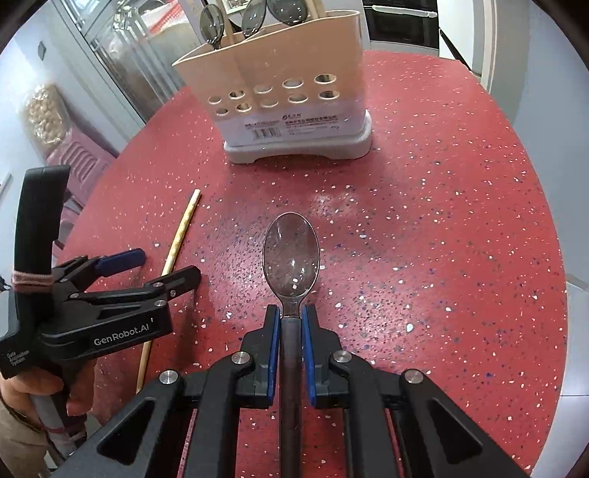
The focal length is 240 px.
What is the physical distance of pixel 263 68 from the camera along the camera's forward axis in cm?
13.9

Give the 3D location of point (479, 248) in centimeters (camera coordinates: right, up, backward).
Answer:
(13.8, -0.5, -13.5)

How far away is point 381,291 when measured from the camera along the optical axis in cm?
14.2

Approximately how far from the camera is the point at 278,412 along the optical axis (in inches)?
4.64

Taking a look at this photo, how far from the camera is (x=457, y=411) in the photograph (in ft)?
0.136

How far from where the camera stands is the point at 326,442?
10.1cm

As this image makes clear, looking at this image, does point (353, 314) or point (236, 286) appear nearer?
point (353, 314)

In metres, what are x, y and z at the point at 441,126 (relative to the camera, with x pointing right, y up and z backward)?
(0.166, 0.131, -0.207)

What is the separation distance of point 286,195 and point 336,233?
0.194 ft

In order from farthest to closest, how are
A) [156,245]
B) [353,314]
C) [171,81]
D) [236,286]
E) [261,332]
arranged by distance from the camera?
[171,81] > [156,245] > [236,286] > [353,314] > [261,332]

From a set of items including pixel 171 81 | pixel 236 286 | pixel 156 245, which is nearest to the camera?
pixel 236 286

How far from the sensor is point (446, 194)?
0.164m

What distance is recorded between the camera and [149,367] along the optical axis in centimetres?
15.1

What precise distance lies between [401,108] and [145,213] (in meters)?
0.345

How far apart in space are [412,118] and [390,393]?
0.271 meters

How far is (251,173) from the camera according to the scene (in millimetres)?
231

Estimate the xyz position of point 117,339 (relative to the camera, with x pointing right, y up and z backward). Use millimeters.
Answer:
(-96, -53, -92)

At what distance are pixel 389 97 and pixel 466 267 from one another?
240mm

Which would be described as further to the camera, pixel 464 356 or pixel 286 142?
pixel 286 142

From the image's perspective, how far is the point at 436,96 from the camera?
240mm

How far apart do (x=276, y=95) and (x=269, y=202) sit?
0.093 metres

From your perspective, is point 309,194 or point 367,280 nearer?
point 367,280

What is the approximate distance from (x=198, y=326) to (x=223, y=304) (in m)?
0.027
